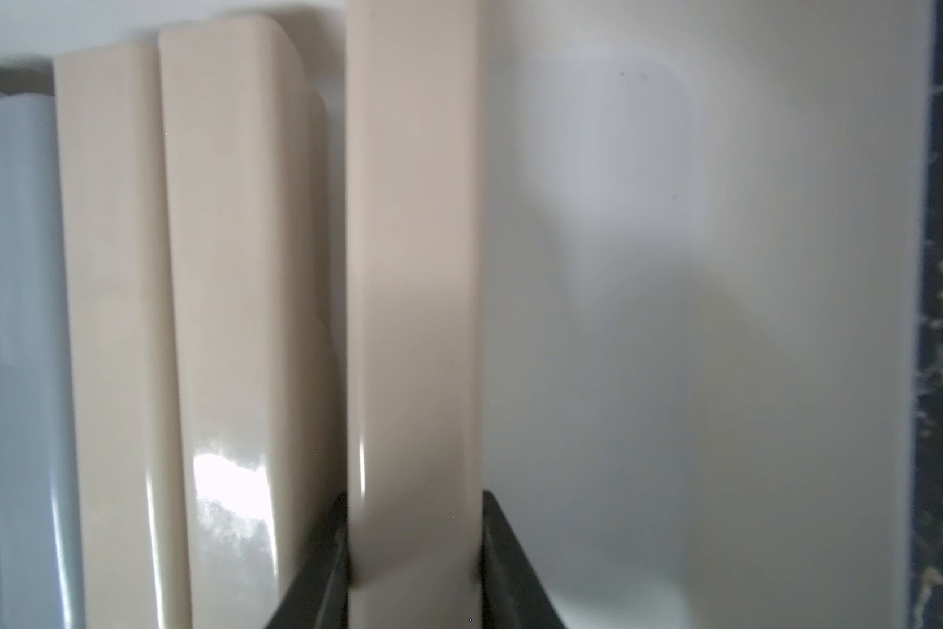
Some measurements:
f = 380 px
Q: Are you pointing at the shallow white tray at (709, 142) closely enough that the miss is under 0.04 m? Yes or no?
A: no
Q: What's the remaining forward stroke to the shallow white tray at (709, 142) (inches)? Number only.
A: 1.4
